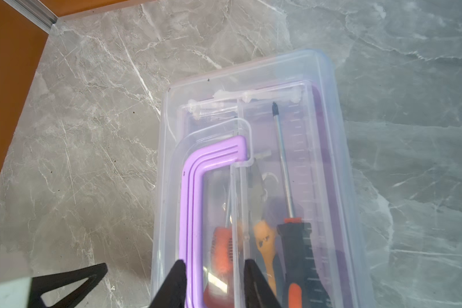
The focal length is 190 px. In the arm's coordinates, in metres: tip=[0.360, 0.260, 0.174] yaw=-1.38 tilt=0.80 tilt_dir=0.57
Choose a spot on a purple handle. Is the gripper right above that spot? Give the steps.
Purple handle: pixel (215, 160)
Spot straight below the gripper: (257, 235)
Error right in the picture ≈ -0.011 m
Error up in the picture ≈ 0.061 m
Picture right, in the arm's axes = (cos(yaw), sin(yaw)) = (cos(-1.38), sin(-1.38)) = (0.190, -0.982)
Picture up, in the arm's axes = (-sin(yaw), cos(yaw)) = (0.982, 0.190)
Move = error right × picture right + error up × picture up = -0.011 × (0.190, -0.982) + 0.061 × (0.982, 0.190) = (0.058, 0.022) m
New position = tip + move = (0.360, 0.260) + (0.058, 0.022) = (0.418, 0.282) m
Distance to move = √(0.058² + 0.022²) = 0.062 m
Lined up (within 0.02 m)? 0.062 ≥ 0.02, so no
